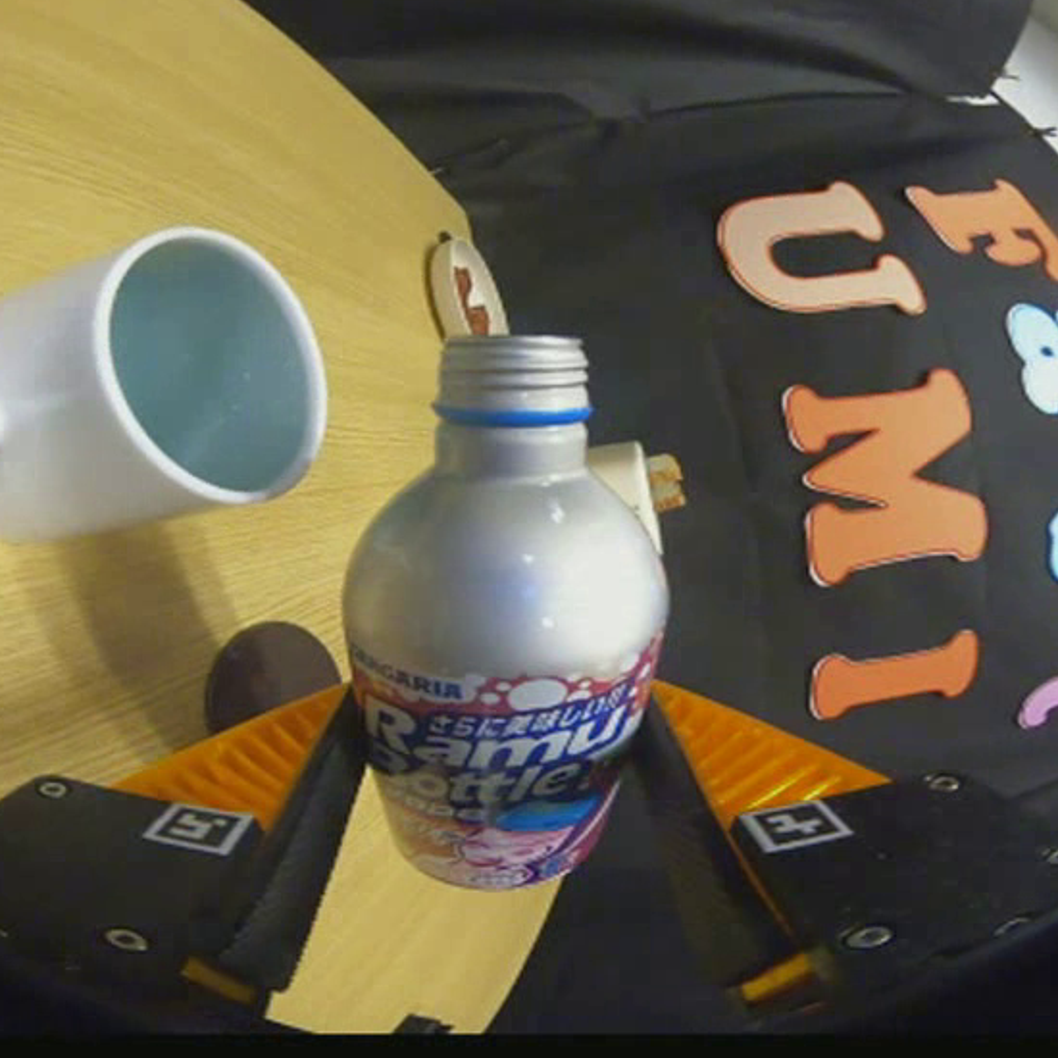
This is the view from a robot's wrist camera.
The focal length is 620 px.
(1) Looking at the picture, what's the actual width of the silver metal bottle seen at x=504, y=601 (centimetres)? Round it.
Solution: Roughly 6 centimetres
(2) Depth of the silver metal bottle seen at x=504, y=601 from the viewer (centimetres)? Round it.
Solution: Roughly 10 centimetres
